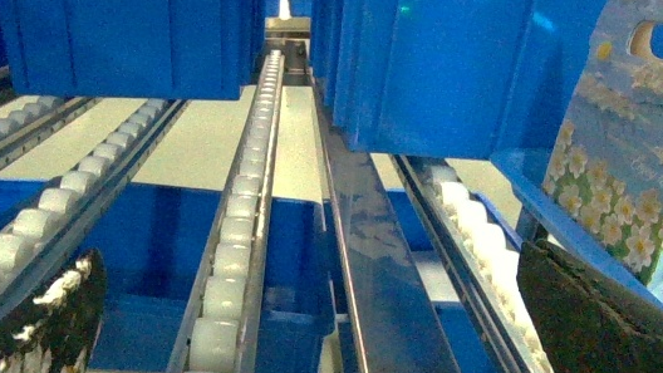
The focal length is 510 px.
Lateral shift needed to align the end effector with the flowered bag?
Right 18.6 centimetres
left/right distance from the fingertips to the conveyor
Left 2.9 centimetres
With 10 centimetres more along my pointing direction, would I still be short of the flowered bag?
Yes
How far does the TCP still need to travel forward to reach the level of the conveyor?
Around 16.8 centimetres
